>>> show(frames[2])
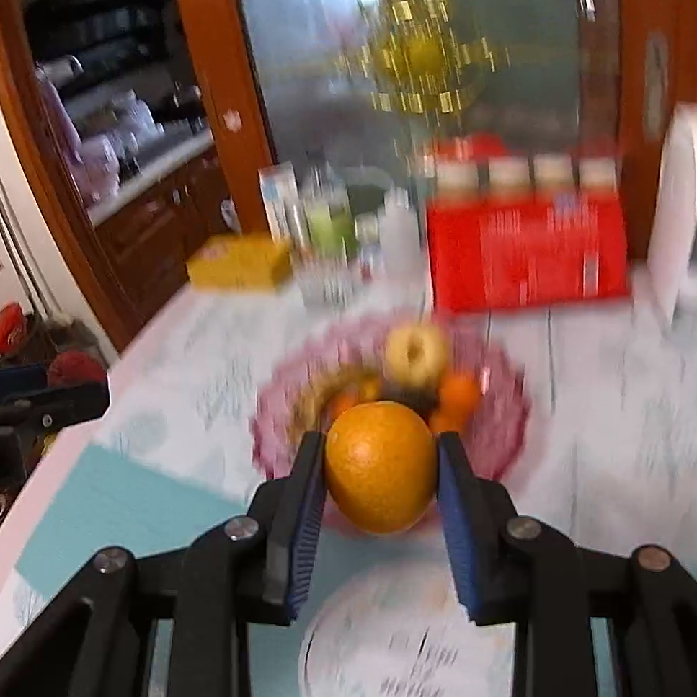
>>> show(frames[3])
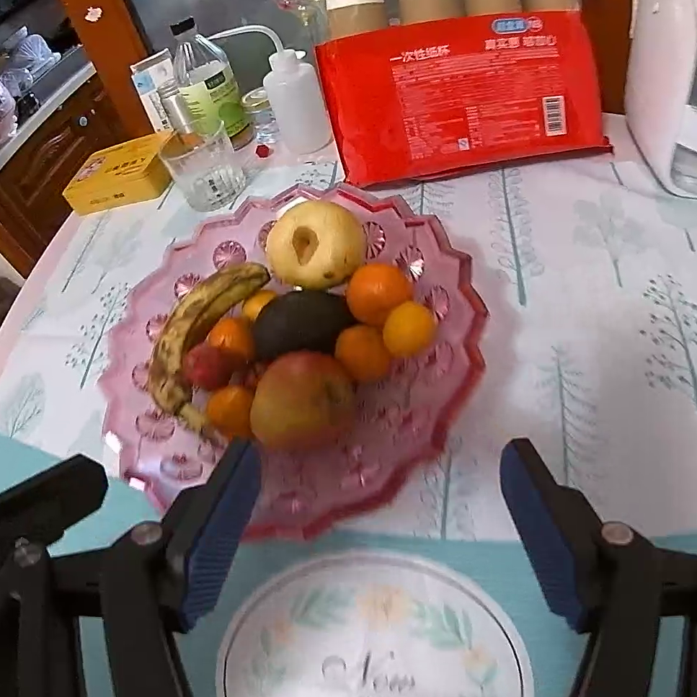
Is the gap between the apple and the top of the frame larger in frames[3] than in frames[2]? No.
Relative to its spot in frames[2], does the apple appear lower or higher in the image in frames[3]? Higher.
